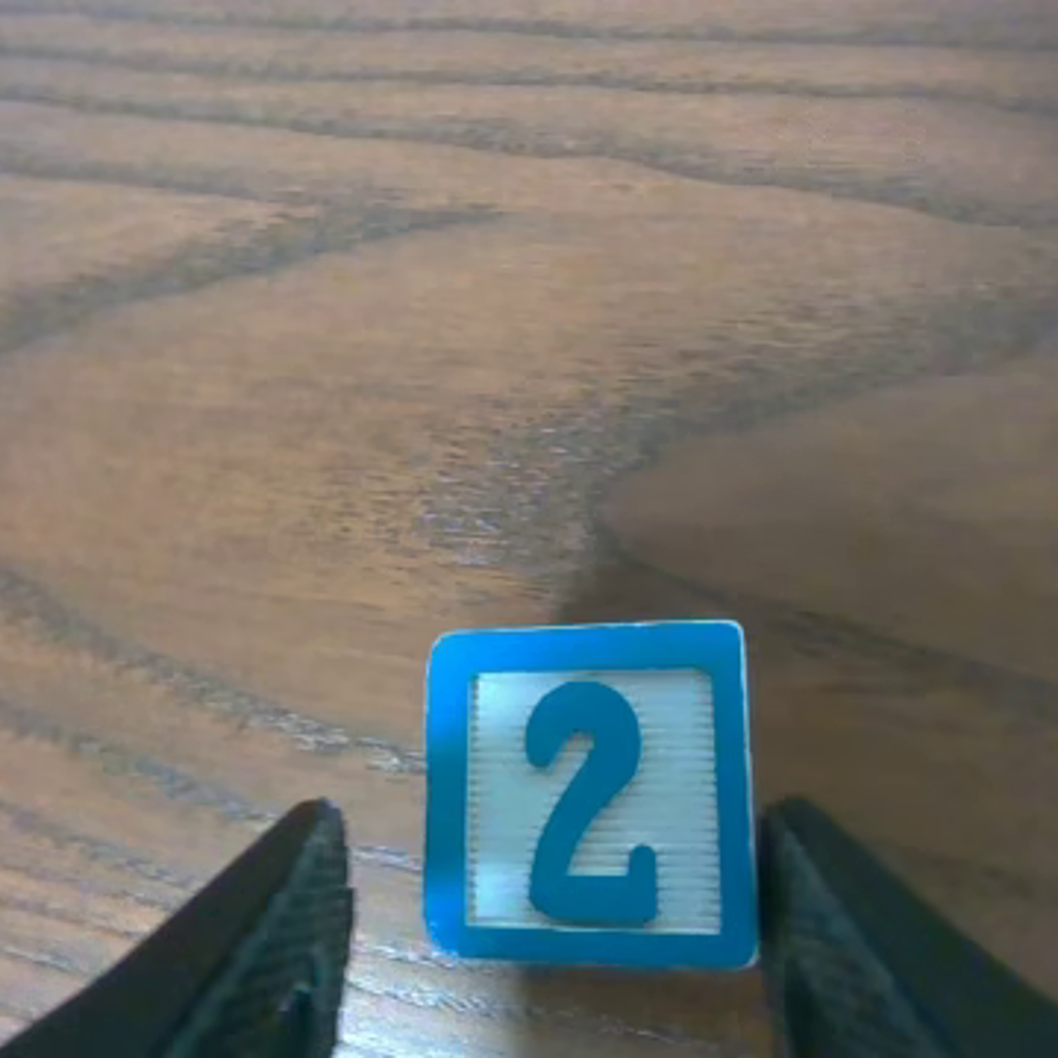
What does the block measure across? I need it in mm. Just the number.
29
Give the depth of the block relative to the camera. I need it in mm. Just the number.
85
